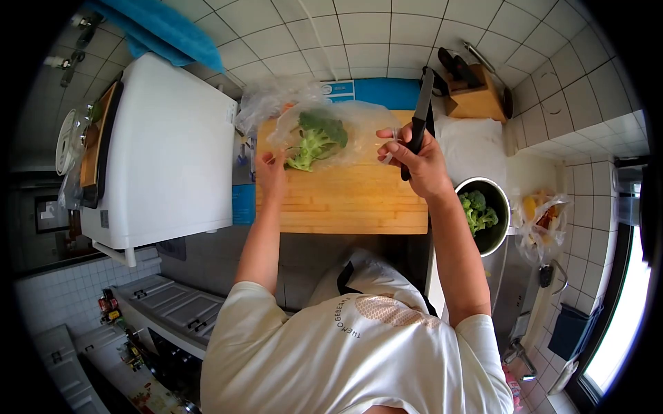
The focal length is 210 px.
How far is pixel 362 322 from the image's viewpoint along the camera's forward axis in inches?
9.98

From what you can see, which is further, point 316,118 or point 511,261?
point 511,261

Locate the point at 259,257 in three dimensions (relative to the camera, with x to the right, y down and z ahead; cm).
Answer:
(-14.2, 8.4, 39.3)

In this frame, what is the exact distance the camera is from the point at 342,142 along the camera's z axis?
455 millimetres

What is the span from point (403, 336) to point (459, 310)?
0.421ft

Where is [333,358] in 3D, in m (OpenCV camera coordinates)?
(0.001, 0.163, 0.199)

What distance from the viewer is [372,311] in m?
0.272

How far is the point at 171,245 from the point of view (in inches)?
65.37

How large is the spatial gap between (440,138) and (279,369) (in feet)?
2.009

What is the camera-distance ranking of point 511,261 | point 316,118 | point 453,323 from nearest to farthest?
point 453,323
point 316,118
point 511,261

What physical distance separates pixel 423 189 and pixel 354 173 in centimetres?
25.0

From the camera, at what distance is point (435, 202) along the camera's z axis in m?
0.281

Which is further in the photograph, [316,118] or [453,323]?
[316,118]

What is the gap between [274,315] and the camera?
0.293 m

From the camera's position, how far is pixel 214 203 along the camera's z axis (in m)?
0.460

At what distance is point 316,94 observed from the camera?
45.8 cm

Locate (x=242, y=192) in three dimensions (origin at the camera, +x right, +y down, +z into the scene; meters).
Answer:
(-0.265, -0.064, 0.586)

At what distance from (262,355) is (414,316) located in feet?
0.712

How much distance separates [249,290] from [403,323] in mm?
252

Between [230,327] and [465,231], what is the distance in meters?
0.366

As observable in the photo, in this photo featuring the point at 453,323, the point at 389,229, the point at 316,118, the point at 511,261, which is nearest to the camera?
the point at 453,323

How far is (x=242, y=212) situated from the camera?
1.944ft
